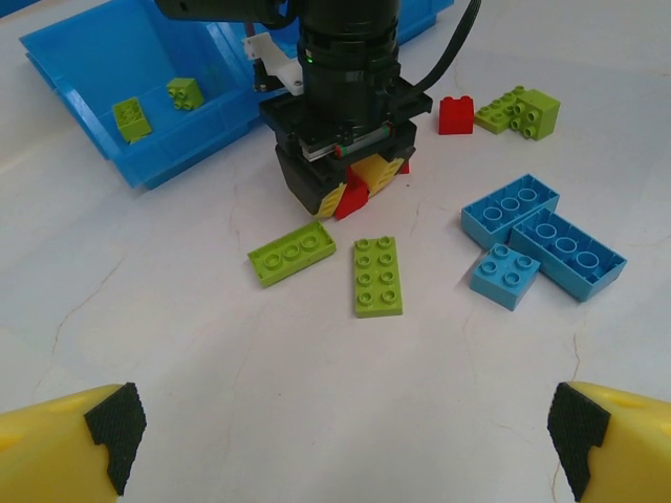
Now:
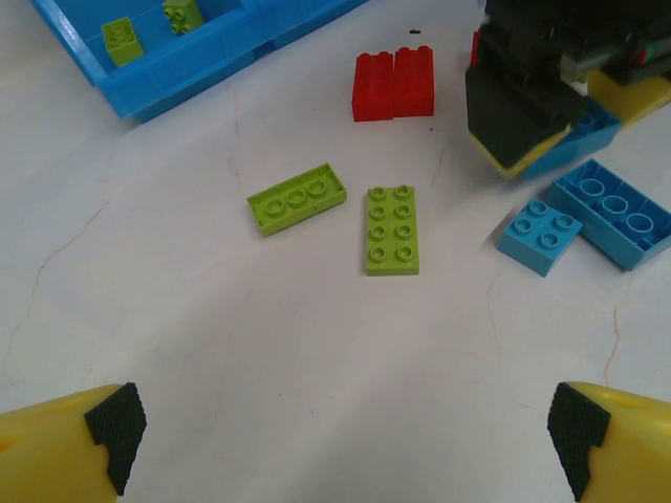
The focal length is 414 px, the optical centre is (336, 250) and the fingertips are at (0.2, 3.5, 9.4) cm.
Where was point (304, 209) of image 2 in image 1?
[299, 261]
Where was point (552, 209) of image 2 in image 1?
[513, 251]
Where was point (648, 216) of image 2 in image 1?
[594, 253]
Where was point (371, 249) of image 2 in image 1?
[359, 294]
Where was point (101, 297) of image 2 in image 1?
[116, 349]
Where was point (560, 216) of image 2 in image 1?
[520, 257]
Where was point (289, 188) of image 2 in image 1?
[285, 243]
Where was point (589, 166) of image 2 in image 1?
[543, 213]
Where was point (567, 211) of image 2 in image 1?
[526, 252]
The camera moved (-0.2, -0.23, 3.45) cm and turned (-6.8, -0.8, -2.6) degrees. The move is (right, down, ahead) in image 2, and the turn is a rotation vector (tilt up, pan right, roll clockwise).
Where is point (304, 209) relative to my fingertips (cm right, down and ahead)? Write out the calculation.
Match in image 1: (299, 261)
Lens distortion: small
Without the rotation = (299, 261) rotated by (6.8, 0.8, 2.6) degrees = (305, 210)
Shift in x = 305 - 304 = 1 px, too small to triangulate
Depth by eye ≈ 27.5 cm
Right of the camera = (x - centre x) × depth / focal length = (304 - 336) × 27.5 / 414 = -2.1 cm
Down from the camera = (y - centre y) × depth / focal length = (209 - 250) × 27.5 / 414 = -2.7 cm
Offset = (right, down, depth) - fingertips = (-2.1, -2.7, 27.5) - (0.2, 3.5, 9.4) = (-2.3, -6.2, 18.1) cm
Would closing now pinch that exact spot? no
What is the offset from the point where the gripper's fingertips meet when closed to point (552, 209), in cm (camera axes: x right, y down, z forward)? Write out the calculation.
Match in image 1: (513, 251)
Lens distortion: small
Without the rotation = (513, 251) rotated by (6.8, 0.8, 2.6) degrees = (522, 210)
Shift in x = 522 - 552 = -30 px
Pixels from centre = 522 - 336 = 186 px
Depth = (focal length × move right - pixels from centre × move ahead) / shift = (414 × (-0.2) - 186 × 3.45) / (-30) = (-82.8 - 641.7) / (-30) = -724.5 / (-30) = 24.1 cm
Right of the camera = (x - centre x) × depth / focal length = (552 - 336) × 24.1 / 414 = 12.6 cm
Down from the camera = (y - centre y) × depth / focal length = (209 - 250) × 24.1 / 414 = -2.4 cm
Offset = (right, down, depth) - fingertips = (12.6, -2.4, 24.1) - (0.2, 3.5, 9.4) = (12.4, -5.9, 14.7) cm
Would closing now pinch that exact spot? no
